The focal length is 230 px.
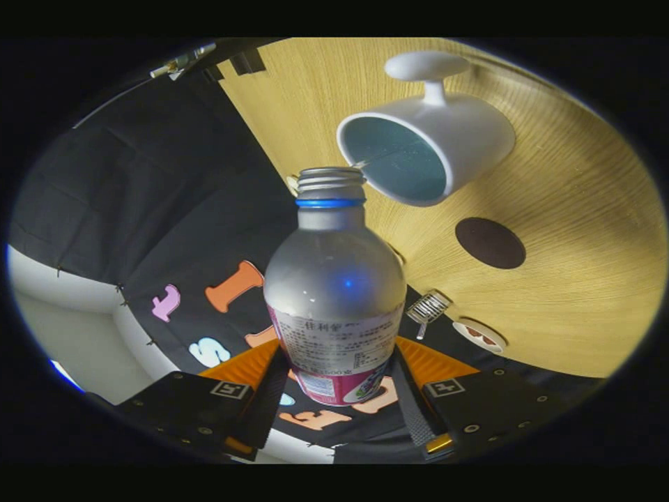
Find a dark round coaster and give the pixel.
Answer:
(490, 242)

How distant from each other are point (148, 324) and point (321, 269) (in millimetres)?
1032

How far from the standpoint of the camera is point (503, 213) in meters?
0.143

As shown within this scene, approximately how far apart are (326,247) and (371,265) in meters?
0.018

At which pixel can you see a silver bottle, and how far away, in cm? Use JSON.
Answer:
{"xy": [334, 286], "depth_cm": 7.5}

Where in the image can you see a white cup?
(430, 139)

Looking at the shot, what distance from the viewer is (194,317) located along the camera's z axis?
66.5cm

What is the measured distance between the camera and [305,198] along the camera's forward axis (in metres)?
0.084

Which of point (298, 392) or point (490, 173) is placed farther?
point (298, 392)

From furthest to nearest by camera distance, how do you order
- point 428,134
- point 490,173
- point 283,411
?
point 283,411, point 490,173, point 428,134

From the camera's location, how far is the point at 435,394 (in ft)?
0.194

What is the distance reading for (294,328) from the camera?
0.082 m

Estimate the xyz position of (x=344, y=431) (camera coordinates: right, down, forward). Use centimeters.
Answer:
(4.5, 80.0, 61.5)

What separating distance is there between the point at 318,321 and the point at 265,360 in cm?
4.8

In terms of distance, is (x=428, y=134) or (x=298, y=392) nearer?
(x=428, y=134)

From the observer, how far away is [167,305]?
0.660 meters

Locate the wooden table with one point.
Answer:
[576,230]

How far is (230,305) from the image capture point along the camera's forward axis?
67.8 centimetres

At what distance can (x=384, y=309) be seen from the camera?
0.081 meters

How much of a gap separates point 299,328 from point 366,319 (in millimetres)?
26

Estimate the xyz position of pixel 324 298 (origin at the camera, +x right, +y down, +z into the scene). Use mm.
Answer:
(-3, 18, 75)
